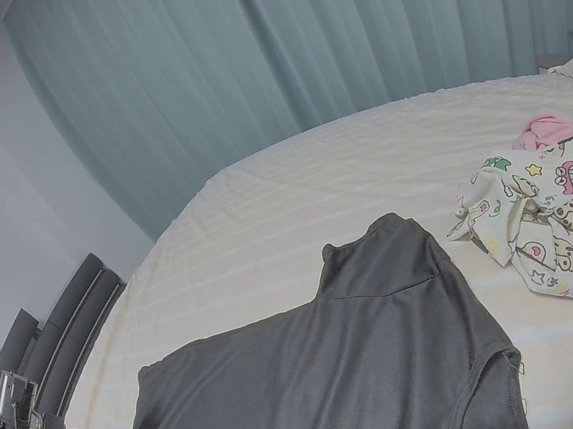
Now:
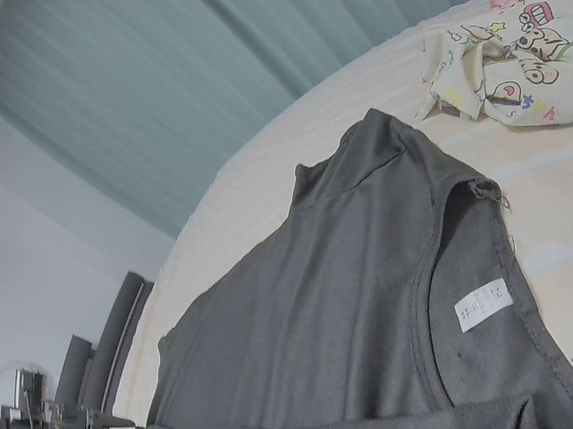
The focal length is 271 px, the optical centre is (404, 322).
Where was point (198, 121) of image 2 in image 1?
[200, 119]
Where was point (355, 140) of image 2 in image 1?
[391, 243]
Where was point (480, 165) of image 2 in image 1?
[506, 324]
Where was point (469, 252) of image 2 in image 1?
[492, 402]
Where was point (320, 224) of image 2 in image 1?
[354, 325]
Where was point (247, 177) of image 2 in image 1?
[250, 210]
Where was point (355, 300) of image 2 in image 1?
[398, 420]
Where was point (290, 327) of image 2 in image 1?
[329, 425]
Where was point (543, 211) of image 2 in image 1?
[546, 379]
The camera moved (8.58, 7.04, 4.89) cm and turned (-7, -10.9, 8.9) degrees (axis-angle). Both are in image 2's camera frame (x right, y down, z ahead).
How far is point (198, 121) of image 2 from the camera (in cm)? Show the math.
Match in image 1: (200, 119)
Lens distortion: too large to triangulate
Depth ~ 113.4 cm
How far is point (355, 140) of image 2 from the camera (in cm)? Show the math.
Match in image 1: (391, 243)
Lens distortion: too large to triangulate
Depth ~ 27.5 cm
